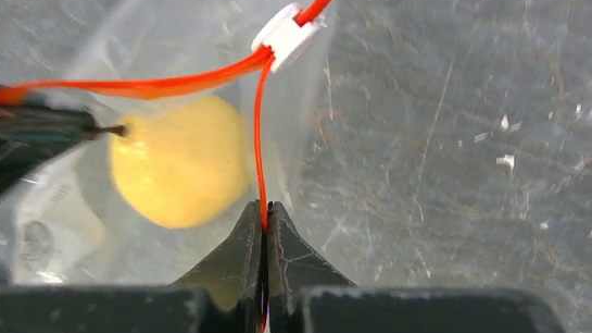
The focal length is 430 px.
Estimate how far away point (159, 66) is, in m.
0.371
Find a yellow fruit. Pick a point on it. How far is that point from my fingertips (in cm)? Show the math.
Where the fingertips would meet: pixel (265, 207), depth ≈ 14.9 cm
Yellow fruit: pixel (177, 163), depth ≈ 21.4 cm
Forward = object depth - fingertip depth = 21.4 - 14.9 = 6.5 cm
Right of the fingertips ≈ -4.5 cm
Down from the fingertips ≈ -1.5 cm
Distance = √(forward² + right² + down²) = √(6.5² + (-4.5)² + (-1.5)²) = 8.0 cm
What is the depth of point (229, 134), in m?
0.232
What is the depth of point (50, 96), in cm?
16.1
